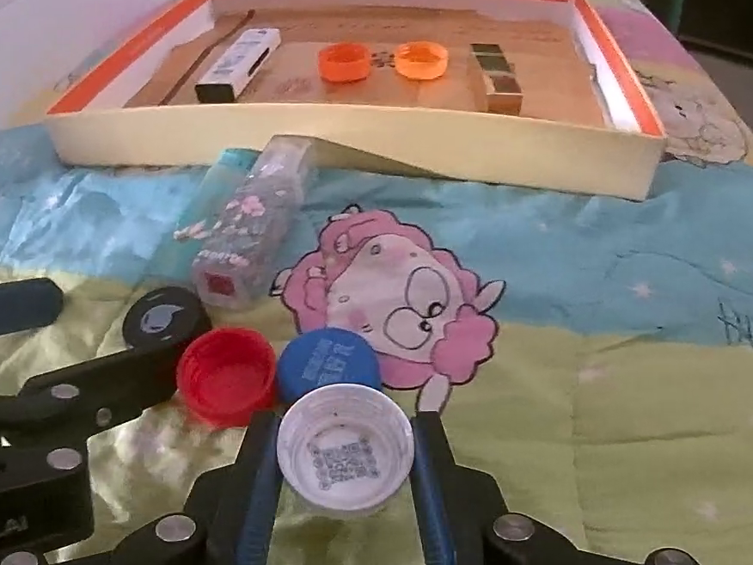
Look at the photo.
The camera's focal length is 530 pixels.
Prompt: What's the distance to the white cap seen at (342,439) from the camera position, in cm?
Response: approximately 11.5 cm

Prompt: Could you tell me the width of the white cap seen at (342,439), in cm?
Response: approximately 3.0 cm

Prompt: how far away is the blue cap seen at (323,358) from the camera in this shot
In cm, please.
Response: approximately 15.0 cm

